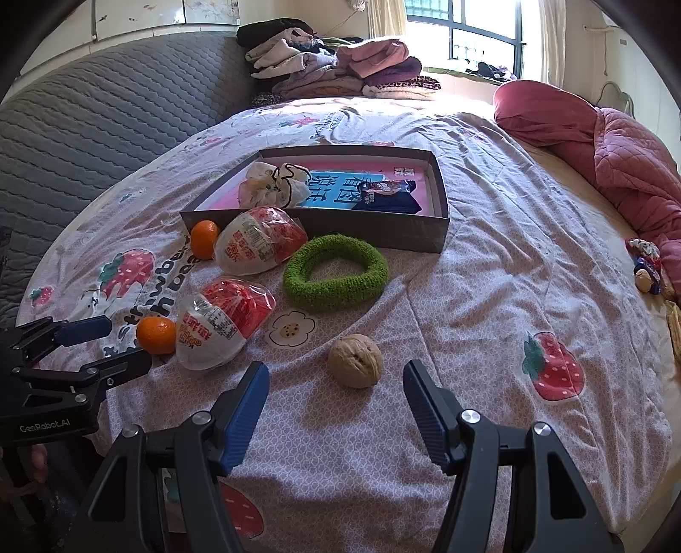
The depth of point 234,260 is 19.4 centimetres.
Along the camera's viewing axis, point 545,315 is 16.9 centimetres out.
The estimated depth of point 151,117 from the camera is 59.0 centimetres.
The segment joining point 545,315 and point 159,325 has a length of 31.4 centimetres.
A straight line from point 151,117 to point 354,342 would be 106.1 centimetres long.
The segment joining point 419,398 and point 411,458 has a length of 6.0 centimetres.
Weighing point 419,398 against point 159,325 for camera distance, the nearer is point 419,398.
